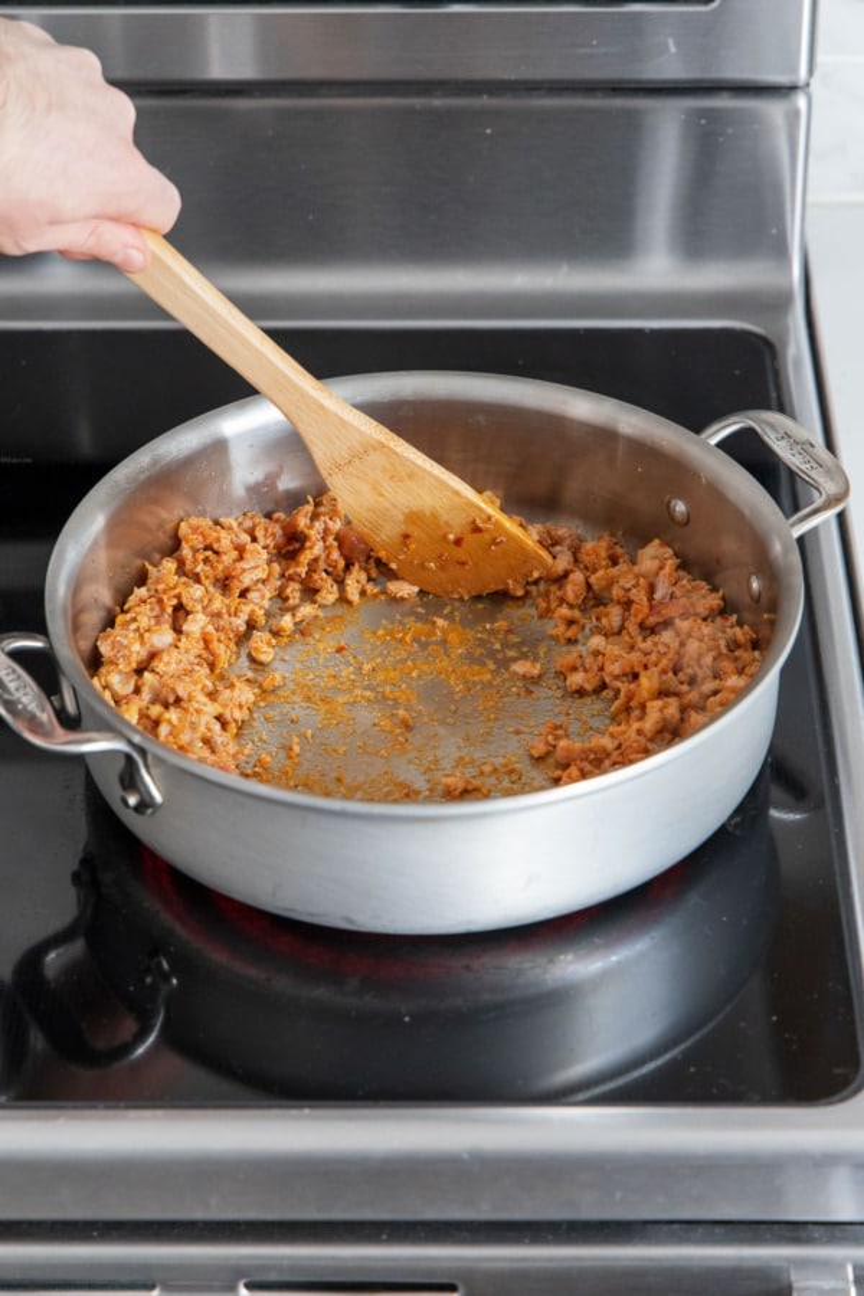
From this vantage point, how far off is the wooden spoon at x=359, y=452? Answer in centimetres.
91.3cm
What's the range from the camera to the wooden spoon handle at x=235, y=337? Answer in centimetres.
88.3cm
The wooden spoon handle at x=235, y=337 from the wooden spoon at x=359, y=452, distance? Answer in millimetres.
66mm
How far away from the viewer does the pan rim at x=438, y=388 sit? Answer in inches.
37.7in
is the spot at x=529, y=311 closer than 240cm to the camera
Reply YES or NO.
YES
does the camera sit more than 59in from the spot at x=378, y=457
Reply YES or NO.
NO
